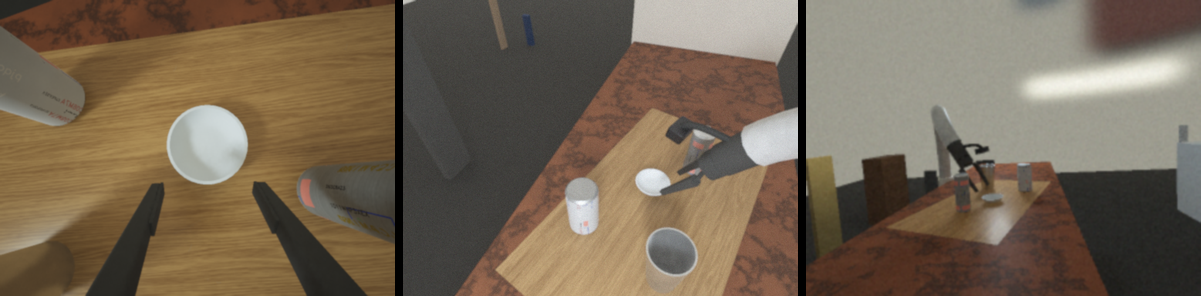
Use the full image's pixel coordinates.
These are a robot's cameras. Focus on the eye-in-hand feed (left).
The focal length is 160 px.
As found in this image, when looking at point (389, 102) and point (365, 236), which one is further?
point (389, 102)

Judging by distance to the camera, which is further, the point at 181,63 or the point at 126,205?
the point at 181,63

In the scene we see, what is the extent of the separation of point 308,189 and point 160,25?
26.8 centimetres

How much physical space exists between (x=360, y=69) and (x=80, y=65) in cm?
35.7

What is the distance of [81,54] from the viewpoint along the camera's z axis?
22.5cm

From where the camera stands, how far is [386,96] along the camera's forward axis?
0.192 m

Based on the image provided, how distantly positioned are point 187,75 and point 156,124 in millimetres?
75

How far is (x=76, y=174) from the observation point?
19.8 cm

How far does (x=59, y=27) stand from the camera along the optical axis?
235mm

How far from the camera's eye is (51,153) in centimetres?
20.5

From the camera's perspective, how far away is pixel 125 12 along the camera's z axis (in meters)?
0.232

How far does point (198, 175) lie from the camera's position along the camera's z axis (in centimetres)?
17.7

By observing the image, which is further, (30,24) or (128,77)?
(30,24)

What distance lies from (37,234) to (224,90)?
0.915ft

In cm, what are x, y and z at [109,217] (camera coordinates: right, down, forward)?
(-10.1, 7.9, 18.8)

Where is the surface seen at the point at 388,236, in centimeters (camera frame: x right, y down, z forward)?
(10.9, 5.1, 9.4)

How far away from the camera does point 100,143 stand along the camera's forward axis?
0.666 ft
